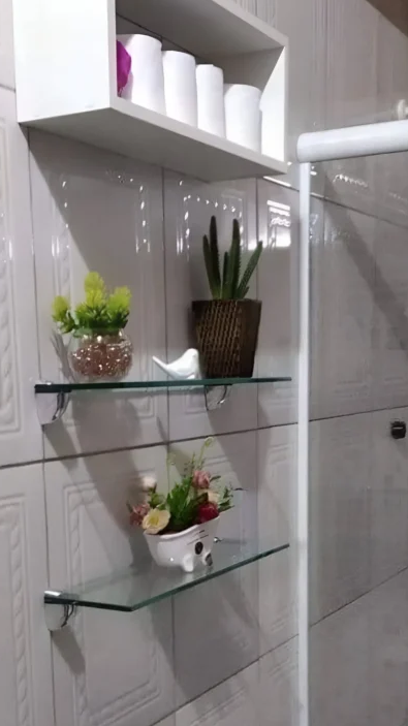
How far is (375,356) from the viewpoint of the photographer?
192cm

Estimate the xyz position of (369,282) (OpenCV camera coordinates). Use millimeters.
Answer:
(378, -183, 1905)

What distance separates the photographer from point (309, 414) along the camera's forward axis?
166 cm

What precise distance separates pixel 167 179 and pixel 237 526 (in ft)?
1.99

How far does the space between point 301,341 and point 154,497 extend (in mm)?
624

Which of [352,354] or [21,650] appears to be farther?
[352,354]

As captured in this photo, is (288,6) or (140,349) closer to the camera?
(140,349)

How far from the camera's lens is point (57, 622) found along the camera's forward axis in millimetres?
1003

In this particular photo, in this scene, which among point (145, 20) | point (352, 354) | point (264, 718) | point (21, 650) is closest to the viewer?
point (21, 650)

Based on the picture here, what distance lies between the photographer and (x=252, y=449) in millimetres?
1495

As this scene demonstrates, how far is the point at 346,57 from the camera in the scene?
182cm

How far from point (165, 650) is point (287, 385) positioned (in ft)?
1.97

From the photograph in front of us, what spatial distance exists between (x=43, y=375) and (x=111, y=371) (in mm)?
83

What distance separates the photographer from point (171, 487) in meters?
1.24

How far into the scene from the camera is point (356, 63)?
1.87 m

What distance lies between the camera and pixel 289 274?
5.30 feet

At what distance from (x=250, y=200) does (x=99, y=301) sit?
1.91 feet

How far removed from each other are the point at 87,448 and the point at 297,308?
70cm

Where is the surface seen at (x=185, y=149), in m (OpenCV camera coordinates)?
(-0.03, -0.29, 1.12)

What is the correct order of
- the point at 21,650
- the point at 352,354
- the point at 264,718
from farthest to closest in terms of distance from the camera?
1. the point at 352,354
2. the point at 264,718
3. the point at 21,650

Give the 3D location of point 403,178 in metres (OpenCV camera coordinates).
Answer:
(0.48, -0.45, 2.04)

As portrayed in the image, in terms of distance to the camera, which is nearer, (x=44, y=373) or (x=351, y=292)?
(x=44, y=373)

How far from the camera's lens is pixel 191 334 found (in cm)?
131
